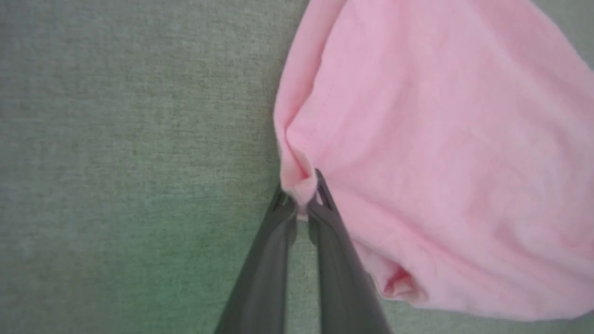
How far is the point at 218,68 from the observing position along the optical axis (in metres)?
0.091

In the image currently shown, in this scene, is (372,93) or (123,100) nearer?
(123,100)

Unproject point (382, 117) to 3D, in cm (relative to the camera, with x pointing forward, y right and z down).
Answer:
(11.6, 4.3, -2.5)

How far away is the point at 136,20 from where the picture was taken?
0.271 feet

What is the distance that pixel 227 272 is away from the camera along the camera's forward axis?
0.320 feet

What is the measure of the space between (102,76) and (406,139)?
0.444 ft

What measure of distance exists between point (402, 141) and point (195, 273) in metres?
0.114

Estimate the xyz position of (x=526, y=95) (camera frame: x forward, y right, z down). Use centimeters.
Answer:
(14.5, 15.1, -4.6)

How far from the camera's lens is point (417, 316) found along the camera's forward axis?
136 mm

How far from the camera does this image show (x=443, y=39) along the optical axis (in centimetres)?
12.5

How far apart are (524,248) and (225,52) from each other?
22.3cm

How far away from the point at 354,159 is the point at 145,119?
0.091 m

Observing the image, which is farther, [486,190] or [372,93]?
[486,190]

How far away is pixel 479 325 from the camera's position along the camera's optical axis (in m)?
0.156

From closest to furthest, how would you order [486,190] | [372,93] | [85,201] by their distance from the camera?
[85,201]
[372,93]
[486,190]

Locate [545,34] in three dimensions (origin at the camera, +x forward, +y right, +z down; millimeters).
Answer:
(142, 166, -88)

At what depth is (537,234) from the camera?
6.18 inches

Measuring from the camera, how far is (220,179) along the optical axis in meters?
0.094

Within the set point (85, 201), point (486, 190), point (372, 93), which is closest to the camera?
point (85, 201)

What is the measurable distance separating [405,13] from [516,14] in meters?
0.088

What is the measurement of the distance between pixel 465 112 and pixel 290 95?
10.8 centimetres

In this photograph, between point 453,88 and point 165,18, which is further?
point 453,88

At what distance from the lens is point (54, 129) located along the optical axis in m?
0.078
